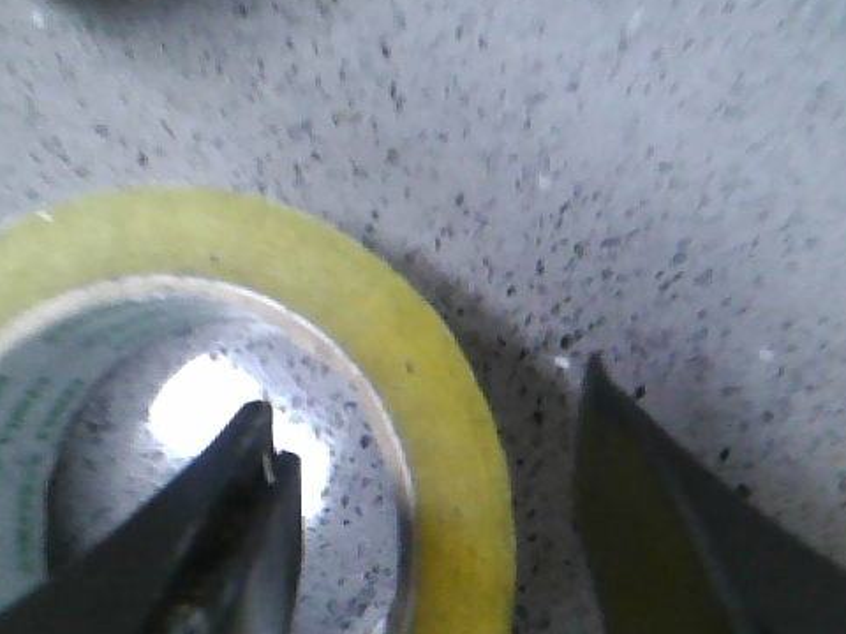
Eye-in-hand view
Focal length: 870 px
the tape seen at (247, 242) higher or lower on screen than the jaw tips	Higher.
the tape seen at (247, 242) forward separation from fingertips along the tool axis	3.0 cm.
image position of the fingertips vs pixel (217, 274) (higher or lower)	Lower.
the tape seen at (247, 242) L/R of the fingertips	Left.
